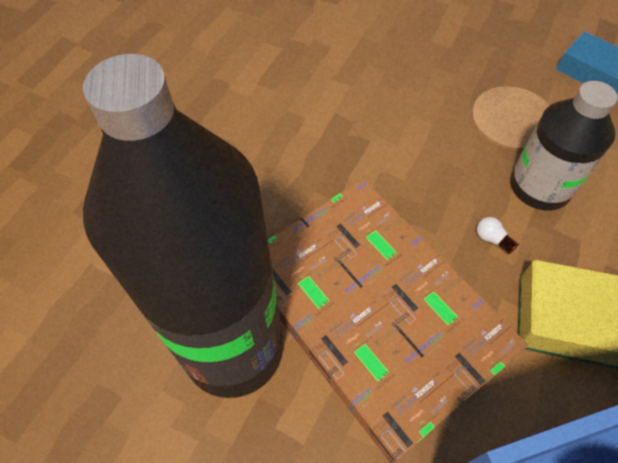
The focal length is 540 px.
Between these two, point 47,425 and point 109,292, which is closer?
point 47,425

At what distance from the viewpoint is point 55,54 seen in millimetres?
658

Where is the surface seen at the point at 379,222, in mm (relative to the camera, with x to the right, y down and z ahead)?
(65, -9, 498)

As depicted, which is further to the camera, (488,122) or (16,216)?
(488,122)

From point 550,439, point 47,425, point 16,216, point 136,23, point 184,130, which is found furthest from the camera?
point 136,23

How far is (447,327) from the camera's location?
446mm

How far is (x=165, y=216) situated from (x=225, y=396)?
257mm

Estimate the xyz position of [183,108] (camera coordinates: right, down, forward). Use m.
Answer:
(-0.143, -0.141, 0.611)

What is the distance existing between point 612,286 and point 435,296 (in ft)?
0.485

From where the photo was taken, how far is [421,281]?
0.467 meters

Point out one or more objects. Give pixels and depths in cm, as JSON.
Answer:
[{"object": "bulb", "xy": [495, 233], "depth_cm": 50.1}, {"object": "bottle", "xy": [565, 148], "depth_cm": 46.2}, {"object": "coaster", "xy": [508, 116], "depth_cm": 59.5}]

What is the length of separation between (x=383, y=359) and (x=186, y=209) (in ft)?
0.843

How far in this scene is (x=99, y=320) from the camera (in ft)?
1.580

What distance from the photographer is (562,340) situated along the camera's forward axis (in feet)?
1.413

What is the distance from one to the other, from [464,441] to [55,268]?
397 mm

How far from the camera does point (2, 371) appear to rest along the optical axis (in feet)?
1.506

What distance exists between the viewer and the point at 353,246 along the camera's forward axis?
0.485 m

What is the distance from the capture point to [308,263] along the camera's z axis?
18.77 inches
